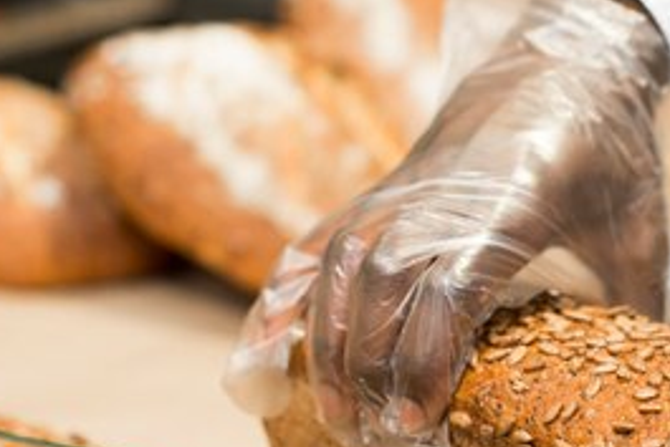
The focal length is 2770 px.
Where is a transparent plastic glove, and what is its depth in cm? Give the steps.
Pixel: (474, 223)
Endpoints: (266, 415), (656, 31)
Size in pixels = sqrt((656 - 266)^2 + (415 - 31)^2) = 547 px
True size ≈ 18.8 cm
Depth = focal length * true size / size in pixels = 2770 * 18.8 / 547 = 95.2 cm
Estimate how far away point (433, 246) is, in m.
0.917
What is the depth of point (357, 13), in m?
1.514
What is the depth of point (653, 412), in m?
0.875
